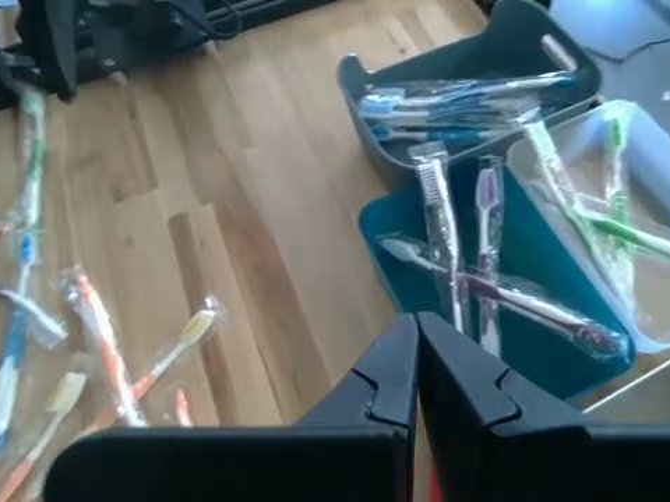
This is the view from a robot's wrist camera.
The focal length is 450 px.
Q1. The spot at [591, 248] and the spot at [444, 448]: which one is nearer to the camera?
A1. spot at [444, 448]

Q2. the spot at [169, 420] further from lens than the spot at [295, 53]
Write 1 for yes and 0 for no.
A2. 0

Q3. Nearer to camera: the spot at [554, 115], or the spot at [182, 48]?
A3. spot at [554, 115]

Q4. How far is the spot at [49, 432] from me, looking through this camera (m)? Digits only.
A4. 0.358

